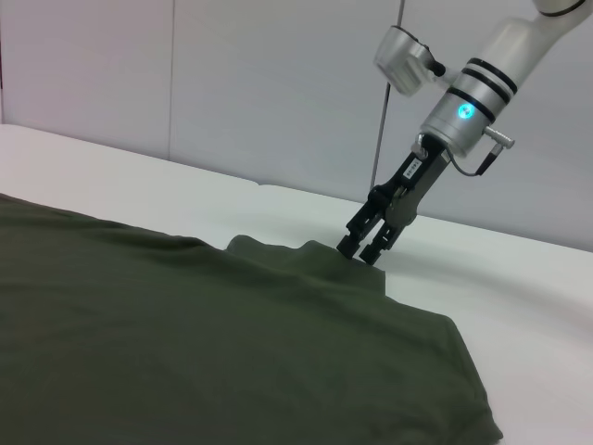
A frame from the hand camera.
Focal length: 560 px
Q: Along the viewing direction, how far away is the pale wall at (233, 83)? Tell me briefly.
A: Roughly 0.937 m from the viewpoint.
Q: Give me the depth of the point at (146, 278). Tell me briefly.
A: I'd estimate 0.545 m.
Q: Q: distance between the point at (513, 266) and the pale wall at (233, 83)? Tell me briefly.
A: Estimated: 0.524 m.
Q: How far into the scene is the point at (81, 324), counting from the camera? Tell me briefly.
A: Somewhere near 0.452 m.
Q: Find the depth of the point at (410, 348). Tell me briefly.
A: Somewhere near 0.470 m.
